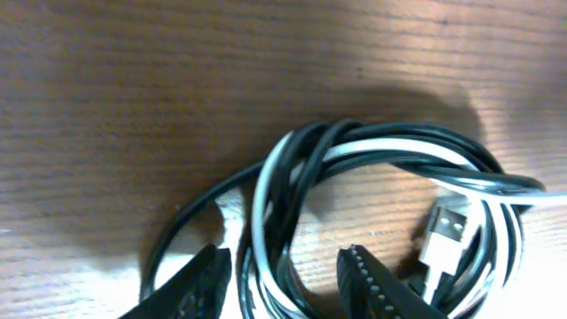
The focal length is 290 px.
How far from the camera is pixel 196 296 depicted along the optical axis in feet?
0.230

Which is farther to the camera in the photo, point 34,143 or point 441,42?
point 441,42

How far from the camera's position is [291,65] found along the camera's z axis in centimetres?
9.1

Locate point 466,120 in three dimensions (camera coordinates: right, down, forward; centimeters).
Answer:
(7.6, -1.7, 12.1)

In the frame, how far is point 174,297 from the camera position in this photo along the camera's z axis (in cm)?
6.1

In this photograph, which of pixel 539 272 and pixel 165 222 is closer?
pixel 165 222

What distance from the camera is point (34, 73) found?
7.2 cm

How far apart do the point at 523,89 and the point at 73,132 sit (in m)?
0.172

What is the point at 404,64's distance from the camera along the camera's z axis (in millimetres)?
104

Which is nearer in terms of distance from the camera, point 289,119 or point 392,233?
point 289,119

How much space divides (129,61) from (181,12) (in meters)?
0.019

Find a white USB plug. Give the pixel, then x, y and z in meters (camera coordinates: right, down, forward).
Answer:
[444, 235], at (0.067, 0.032, 0.120)

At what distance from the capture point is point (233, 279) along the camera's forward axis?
0.107 metres

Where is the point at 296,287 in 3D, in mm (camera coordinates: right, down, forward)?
(4, 50, 113)

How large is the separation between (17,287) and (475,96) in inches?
6.89

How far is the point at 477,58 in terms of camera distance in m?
0.114

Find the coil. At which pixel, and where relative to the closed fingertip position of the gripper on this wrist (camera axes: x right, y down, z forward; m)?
(381,151), offset (0.033, -0.036, 0.000)

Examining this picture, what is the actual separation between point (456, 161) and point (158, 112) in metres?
0.099

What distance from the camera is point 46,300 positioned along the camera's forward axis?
8.9 cm
